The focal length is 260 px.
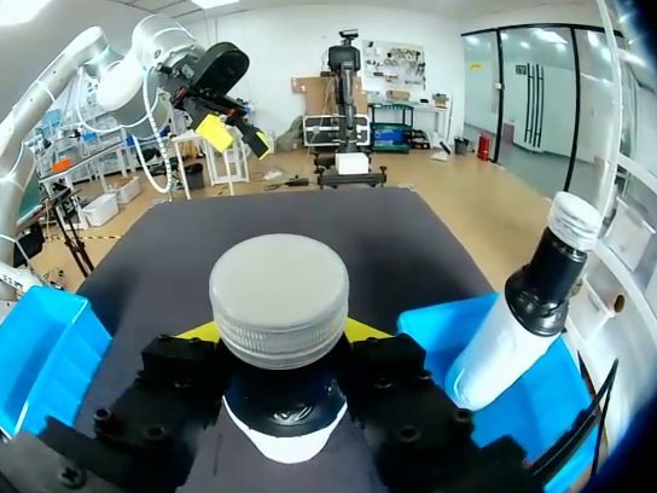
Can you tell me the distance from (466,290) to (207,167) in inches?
128.59

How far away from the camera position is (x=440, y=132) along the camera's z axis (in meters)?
3.98

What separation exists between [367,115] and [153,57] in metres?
3.58

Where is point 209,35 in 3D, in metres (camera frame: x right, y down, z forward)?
(-1.796, -3.390, 2.715)

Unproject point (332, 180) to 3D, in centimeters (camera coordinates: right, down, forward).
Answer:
(4.6, -61.7, 235.4)

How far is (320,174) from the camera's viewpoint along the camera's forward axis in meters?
2.35

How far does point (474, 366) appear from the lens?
171mm

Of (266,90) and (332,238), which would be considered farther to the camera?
(266,90)

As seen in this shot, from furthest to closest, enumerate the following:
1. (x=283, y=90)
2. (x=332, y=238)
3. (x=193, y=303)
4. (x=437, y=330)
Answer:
(x=283, y=90), (x=332, y=238), (x=193, y=303), (x=437, y=330)

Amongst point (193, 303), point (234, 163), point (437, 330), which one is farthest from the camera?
point (234, 163)

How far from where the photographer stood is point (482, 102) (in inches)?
129.75

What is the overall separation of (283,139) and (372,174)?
2.01 m

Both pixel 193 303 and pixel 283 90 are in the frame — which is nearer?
pixel 193 303

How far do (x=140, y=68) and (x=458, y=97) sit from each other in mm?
5021

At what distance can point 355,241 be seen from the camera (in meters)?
0.43

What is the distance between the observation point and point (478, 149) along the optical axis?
355.5 cm

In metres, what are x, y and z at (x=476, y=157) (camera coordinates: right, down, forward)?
(2.535, -1.406, 3.587)

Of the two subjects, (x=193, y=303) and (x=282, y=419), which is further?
(x=193, y=303)

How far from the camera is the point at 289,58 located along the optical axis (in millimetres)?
3174

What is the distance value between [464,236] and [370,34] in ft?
11.55

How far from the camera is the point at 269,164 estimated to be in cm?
318.1

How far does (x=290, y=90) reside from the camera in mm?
3467

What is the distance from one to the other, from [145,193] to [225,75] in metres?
3.09
